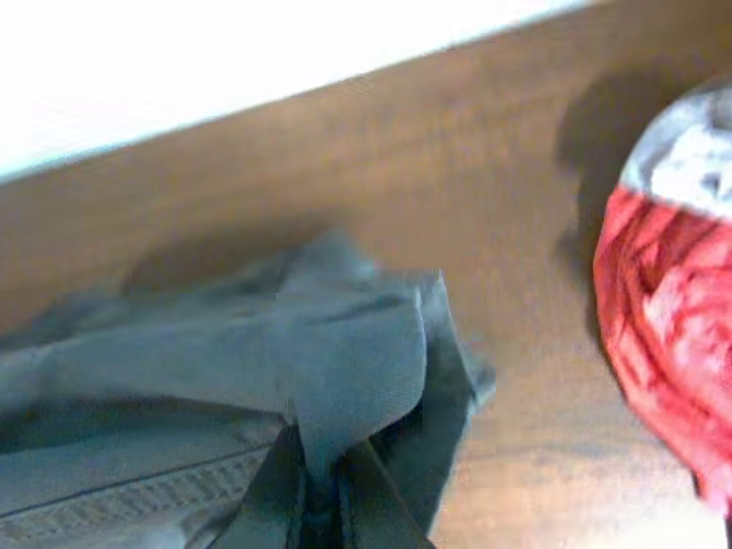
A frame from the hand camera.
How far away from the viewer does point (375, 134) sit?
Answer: I'd estimate 20.3 in.
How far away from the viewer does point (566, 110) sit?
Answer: I'd estimate 19.3 in.
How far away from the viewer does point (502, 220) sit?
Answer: I'd estimate 18.6 in.
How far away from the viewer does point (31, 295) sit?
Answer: I'd estimate 21.1 in.
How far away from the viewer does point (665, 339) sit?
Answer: I'd estimate 14.9 in.
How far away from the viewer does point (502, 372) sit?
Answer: I'd estimate 17.4 in.
